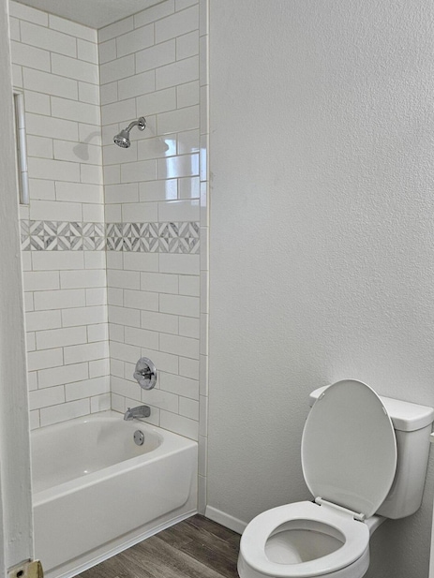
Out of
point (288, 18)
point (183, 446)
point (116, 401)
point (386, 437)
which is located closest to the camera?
point (386, 437)

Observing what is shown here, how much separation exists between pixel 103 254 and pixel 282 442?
1.56 m

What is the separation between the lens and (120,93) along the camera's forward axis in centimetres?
309

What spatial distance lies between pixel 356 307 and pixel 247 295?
0.56m

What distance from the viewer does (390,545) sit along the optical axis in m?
2.07

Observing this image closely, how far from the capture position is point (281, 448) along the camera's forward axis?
8.05ft

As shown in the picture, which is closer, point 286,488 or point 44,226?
point 286,488

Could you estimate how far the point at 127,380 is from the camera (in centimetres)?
324

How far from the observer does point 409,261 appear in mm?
1995

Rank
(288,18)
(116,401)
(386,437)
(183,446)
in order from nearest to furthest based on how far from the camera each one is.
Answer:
(386,437) < (288,18) < (183,446) < (116,401)

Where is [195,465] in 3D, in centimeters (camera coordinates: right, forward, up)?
(-11, 281, -91)

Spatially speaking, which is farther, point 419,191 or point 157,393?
point 157,393

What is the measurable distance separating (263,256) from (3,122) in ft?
6.27

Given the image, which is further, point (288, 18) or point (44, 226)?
point (44, 226)

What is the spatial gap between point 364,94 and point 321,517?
155 centimetres

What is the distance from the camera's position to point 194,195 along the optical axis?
2742 mm

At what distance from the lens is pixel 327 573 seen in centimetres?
158

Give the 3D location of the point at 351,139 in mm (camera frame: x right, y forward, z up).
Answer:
(514, 2136, 568)

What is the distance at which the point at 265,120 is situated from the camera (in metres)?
2.42

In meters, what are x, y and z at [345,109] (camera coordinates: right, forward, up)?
(0.49, 2.15, 0.69)

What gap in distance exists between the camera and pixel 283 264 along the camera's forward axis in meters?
2.38

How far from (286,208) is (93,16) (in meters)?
1.58

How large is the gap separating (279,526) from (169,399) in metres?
1.21
